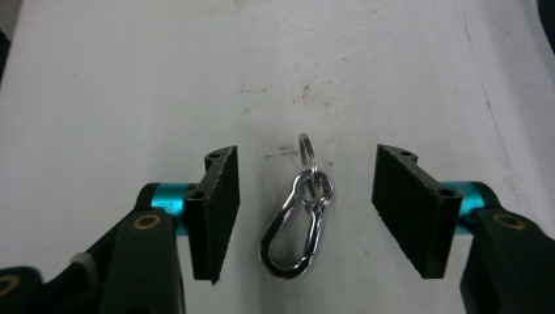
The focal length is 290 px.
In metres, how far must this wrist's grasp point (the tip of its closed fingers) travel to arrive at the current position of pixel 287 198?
0.023

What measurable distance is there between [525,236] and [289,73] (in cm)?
11.9

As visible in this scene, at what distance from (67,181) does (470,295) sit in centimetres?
17.1

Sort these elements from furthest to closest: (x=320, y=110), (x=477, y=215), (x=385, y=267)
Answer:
(x=320, y=110), (x=385, y=267), (x=477, y=215)

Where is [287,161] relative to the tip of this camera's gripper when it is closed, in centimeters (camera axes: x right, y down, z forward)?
(-0.4, -0.4, 2.5)

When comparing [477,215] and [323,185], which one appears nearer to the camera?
[477,215]

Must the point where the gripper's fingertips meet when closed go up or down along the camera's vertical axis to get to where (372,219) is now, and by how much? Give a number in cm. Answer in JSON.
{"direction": "down", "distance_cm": 2.1}

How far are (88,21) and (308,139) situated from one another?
0.154 metres

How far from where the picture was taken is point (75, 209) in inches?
5.43

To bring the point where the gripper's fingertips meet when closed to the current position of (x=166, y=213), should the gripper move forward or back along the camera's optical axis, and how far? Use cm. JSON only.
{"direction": "back", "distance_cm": 4.1}

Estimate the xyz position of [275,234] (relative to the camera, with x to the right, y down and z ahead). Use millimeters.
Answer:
(-1, 34, 125)

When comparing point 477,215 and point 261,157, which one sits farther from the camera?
point 261,157

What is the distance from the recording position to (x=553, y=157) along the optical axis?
128mm

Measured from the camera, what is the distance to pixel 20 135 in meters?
0.153

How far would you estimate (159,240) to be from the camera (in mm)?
60

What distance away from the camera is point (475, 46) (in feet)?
0.486

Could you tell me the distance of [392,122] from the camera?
0.456 ft

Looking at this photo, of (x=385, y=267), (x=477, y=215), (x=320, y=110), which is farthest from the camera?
(x=320, y=110)

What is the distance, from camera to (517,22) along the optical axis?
0.150 metres

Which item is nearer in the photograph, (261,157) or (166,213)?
(166,213)

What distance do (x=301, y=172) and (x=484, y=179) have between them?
3.26 inches

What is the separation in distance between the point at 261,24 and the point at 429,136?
0.357 feet

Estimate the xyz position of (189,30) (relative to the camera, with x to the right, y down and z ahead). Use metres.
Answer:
(-0.051, -0.073, 0.165)

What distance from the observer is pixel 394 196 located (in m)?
0.089

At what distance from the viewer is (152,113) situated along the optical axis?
0.494 feet

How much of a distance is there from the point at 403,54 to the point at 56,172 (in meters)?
0.190

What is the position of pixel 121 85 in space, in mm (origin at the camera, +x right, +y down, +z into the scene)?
(-87, -39, 157)
